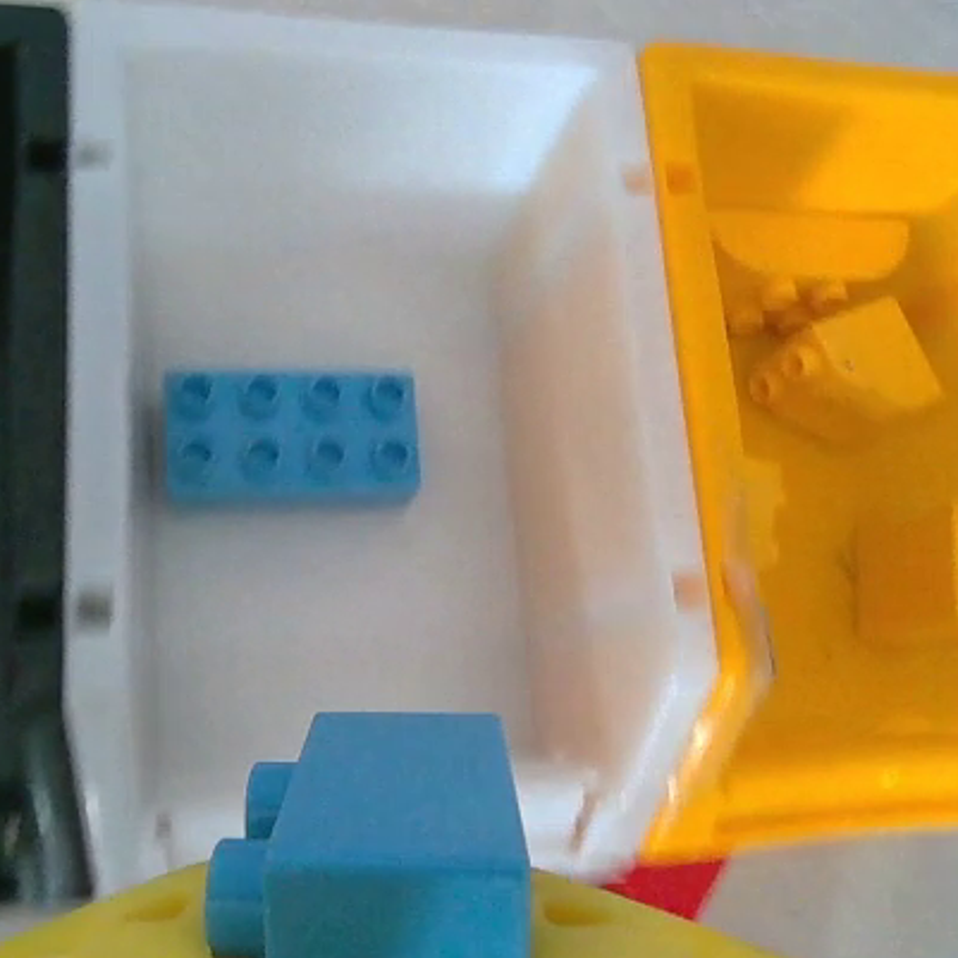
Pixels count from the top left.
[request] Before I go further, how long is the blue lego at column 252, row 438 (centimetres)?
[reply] Measured along its longest side, the blue lego at column 252, row 438 is about 6.2 cm.
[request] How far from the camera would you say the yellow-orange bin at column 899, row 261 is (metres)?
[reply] The z-distance from the camera to the yellow-orange bin at column 899, row 261 is 0.259 m.
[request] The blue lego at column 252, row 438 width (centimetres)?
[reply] Measured across, the blue lego at column 252, row 438 comes to 3.2 cm.
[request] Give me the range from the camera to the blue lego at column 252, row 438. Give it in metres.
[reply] The blue lego at column 252, row 438 appears at a camera distance of 0.227 m.
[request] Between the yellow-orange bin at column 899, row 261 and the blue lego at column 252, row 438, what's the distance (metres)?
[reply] A straight line from the yellow-orange bin at column 899, row 261 to the blue lego at column 252, row 438 would be 0.187 m long.
